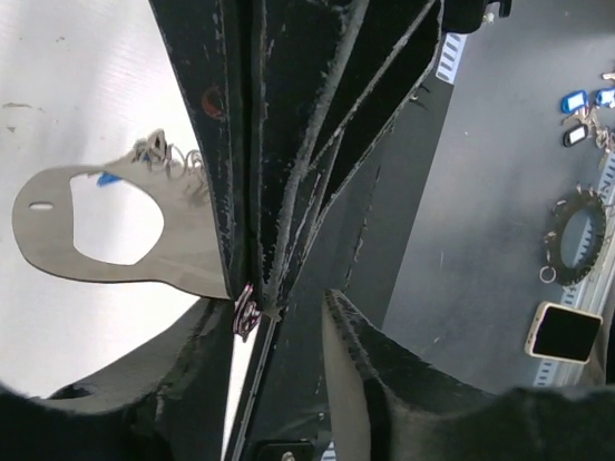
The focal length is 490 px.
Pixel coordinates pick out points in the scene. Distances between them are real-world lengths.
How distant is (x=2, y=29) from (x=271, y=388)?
375 mm

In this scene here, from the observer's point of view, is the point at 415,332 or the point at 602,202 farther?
the point at 602,202

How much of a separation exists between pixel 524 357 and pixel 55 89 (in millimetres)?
669

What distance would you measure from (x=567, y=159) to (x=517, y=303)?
7.99 inches

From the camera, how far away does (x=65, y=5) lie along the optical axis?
32.8 centimetres

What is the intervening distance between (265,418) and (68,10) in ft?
1.297

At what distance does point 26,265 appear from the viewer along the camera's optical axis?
34.5 centimetres

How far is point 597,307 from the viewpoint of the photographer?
774mm

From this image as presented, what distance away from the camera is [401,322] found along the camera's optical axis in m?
0.556

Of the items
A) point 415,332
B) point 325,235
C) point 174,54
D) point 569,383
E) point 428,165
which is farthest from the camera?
point 569,383

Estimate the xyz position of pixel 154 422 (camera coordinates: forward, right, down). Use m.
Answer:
(0.061, -0.020, 0.025)

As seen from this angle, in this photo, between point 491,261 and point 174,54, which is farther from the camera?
point 491,261

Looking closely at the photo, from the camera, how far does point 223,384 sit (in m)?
0.125

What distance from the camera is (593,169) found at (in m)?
0.696

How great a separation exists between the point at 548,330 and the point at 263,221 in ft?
2.311

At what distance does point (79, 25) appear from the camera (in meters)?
0.335

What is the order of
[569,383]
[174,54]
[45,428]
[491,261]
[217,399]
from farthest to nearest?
[569,383]
[491,261]
[217,399]
[174,54]
[45,428]

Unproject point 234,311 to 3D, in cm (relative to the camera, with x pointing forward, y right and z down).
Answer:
(12.6, -1.9, 2.1)

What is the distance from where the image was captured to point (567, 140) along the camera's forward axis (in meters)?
0.653

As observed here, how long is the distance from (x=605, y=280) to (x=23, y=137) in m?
0.809

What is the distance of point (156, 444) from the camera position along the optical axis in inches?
2.43

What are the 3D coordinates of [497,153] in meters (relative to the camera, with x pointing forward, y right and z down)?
(0.588, 0.225, -0.092)

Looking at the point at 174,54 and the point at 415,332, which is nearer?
the point at 174,54
